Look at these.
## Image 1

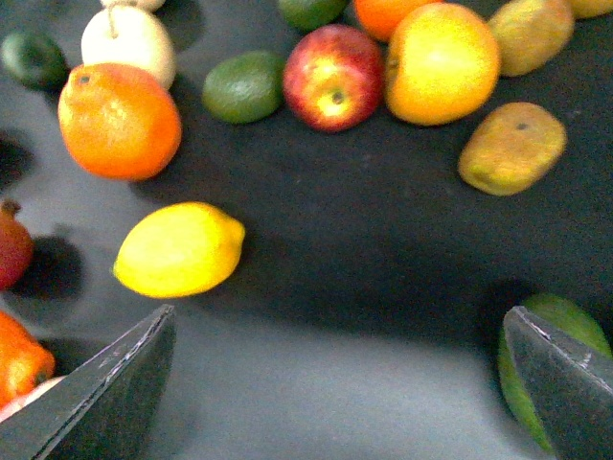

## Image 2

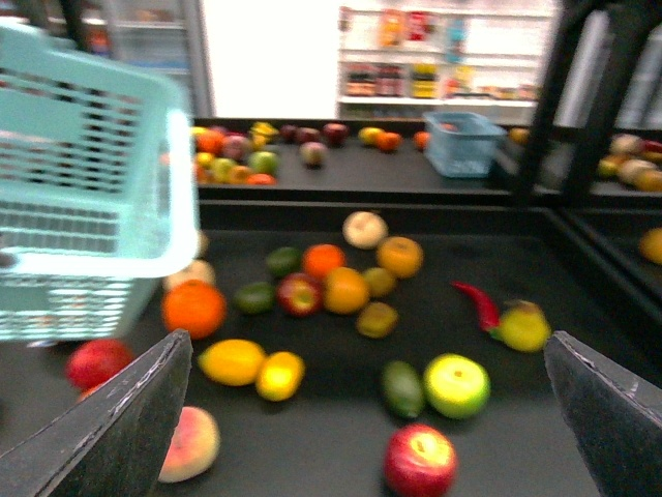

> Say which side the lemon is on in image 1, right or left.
Left.
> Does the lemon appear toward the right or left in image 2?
Left.
